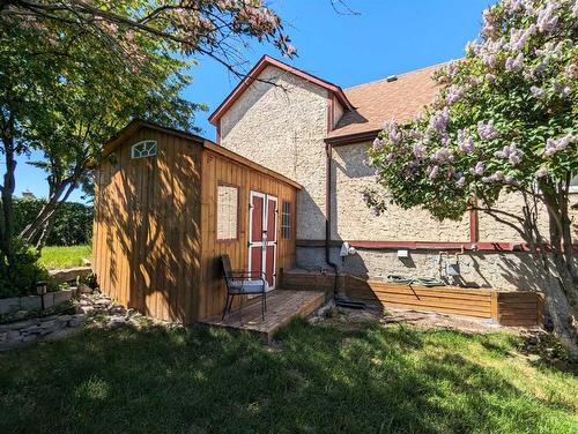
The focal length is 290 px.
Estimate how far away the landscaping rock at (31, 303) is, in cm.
495.1
